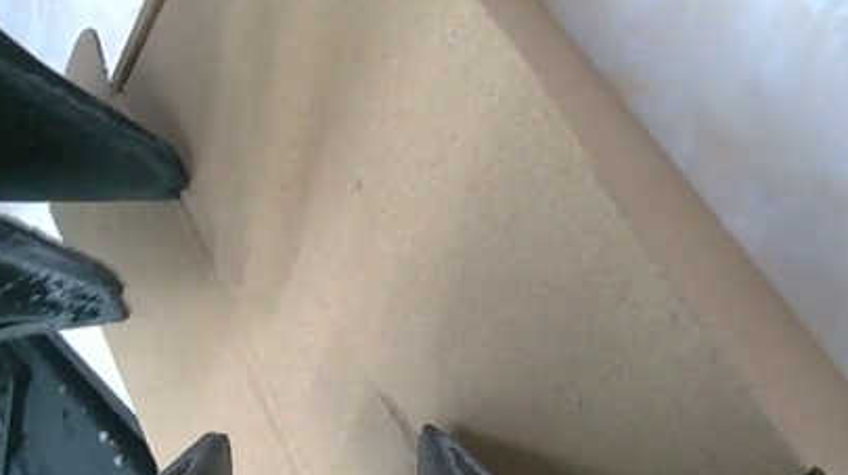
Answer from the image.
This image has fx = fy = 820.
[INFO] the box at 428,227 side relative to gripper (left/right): Right.
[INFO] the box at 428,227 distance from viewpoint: 6in.
